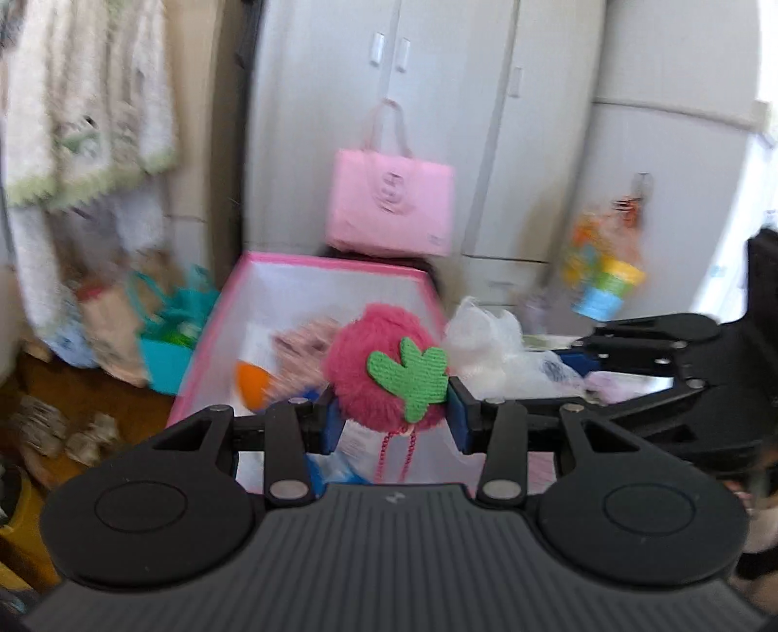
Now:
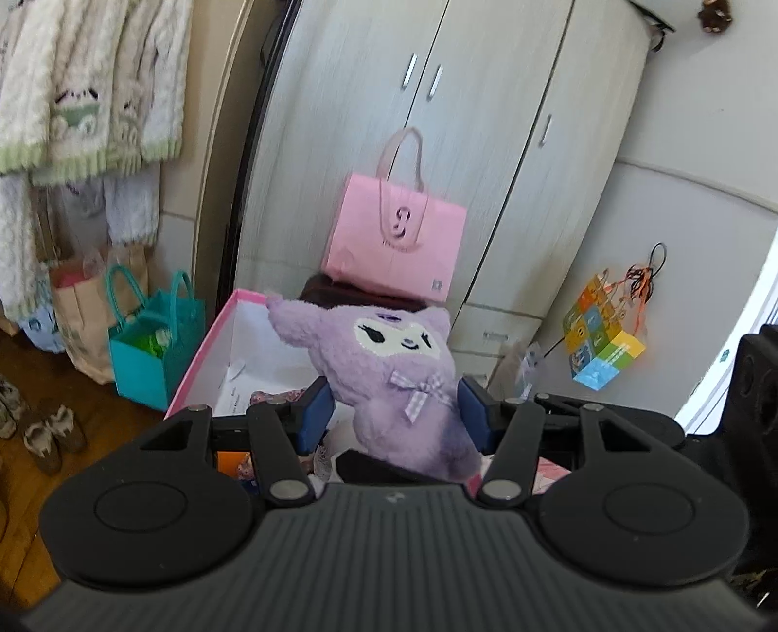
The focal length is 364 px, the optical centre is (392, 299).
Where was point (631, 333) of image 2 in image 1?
[629, 262]
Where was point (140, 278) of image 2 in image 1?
[158, 280]
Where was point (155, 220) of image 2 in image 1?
[164, 226]
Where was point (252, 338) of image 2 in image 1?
[266, 294]
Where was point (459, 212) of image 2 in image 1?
[446, 171]
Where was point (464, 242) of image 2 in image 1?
[456, 199]
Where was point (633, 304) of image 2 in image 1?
[627, 235]
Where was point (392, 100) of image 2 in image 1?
[366, 79]
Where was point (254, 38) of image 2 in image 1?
[229, 44]
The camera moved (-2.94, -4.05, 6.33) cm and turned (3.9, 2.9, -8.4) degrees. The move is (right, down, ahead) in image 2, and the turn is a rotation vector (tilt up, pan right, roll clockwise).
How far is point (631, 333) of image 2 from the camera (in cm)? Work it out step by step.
In image 1: (629, 262)
Lens distortion: too large to triangulate
Depth by eye: about 76.8 cm
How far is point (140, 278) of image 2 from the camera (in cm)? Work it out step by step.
In image 1: (158, 280)
Lens distortion: too large to triangulate
Depth by eye: about 87.1 cm
